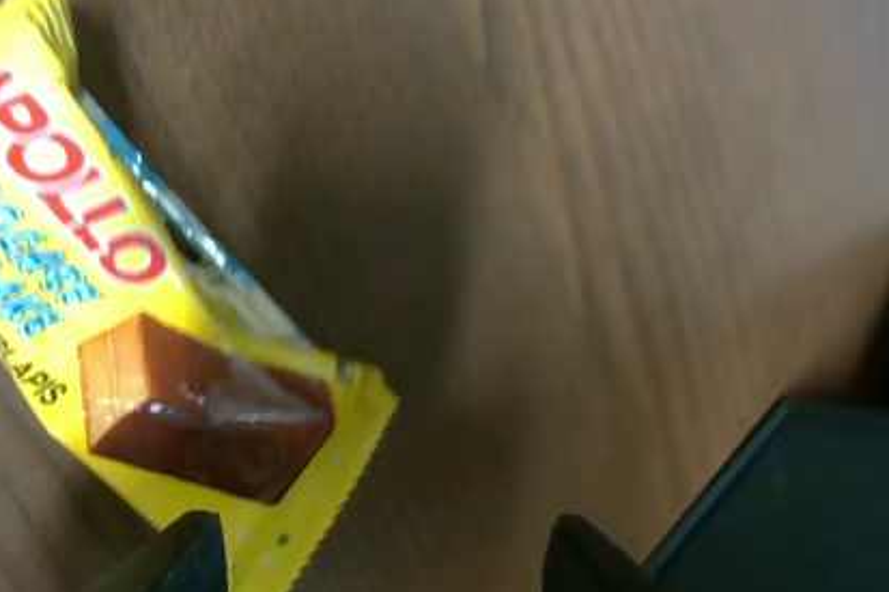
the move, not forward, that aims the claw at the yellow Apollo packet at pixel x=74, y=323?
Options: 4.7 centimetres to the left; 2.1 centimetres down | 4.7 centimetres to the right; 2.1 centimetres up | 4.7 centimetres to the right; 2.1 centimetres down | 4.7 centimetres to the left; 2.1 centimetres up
4.7 centimetres to the left; 2.1 centimetres up
